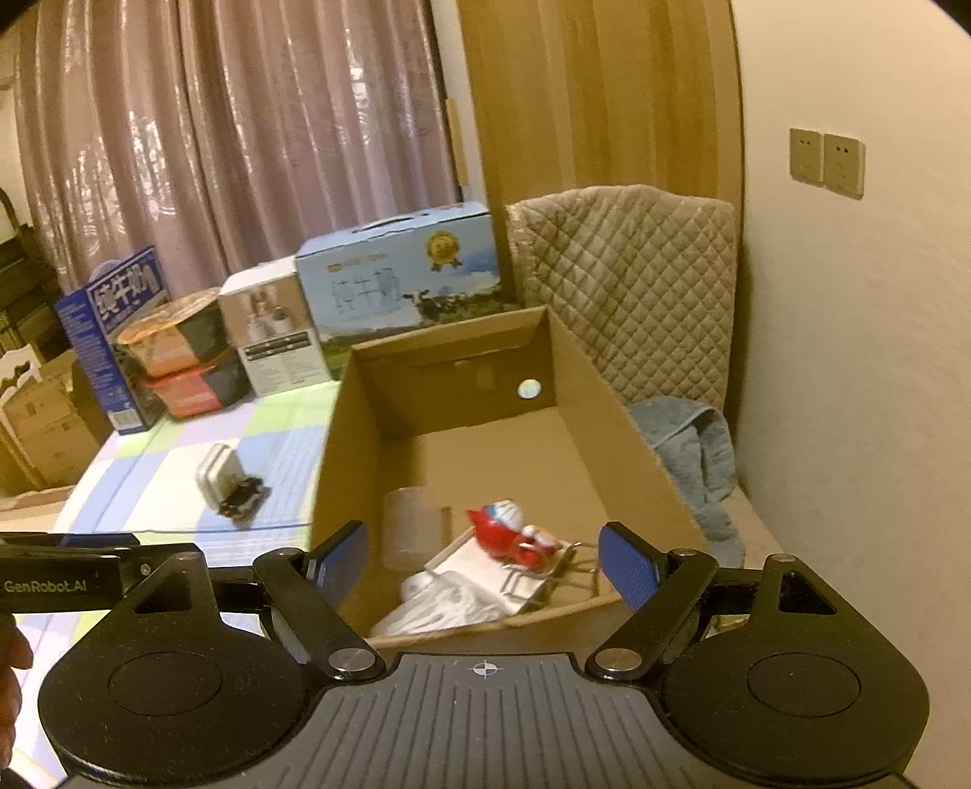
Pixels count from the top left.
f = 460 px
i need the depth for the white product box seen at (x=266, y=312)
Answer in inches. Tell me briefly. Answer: 23.4 in.
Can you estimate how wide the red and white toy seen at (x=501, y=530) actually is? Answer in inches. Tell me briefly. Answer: About 1.6 in across.
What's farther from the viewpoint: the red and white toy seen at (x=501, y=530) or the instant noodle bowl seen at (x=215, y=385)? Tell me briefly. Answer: The instant noodle bowl, by depth.
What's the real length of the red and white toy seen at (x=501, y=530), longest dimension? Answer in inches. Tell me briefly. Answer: It comes to about 2.7 in.
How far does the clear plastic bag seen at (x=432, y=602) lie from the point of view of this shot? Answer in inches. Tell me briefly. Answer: Roughly 12.5 in from the viewpoint.
